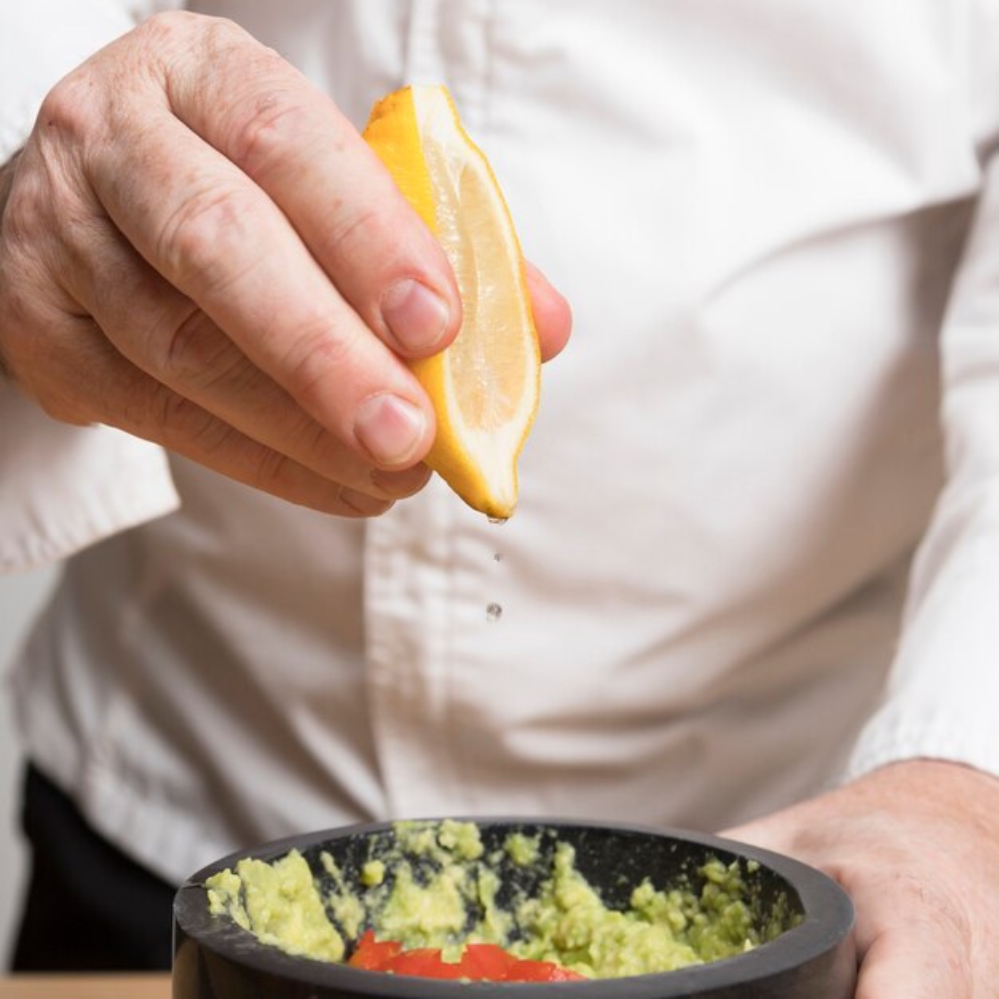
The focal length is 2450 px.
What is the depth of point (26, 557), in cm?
64.5
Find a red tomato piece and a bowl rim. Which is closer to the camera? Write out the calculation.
Red tomato piece: pixel (455, 969), depth ≈ 48.5 cm
Bowl rim: pixel (677, 983), depth ≈ 43.6 cm
Comparison: 43.6 < 48.5
Closer to the camera: bowl rim
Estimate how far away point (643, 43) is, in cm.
67.2
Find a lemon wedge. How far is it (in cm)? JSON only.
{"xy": [489, 297], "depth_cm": 49.8}
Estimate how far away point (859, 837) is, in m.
0.53
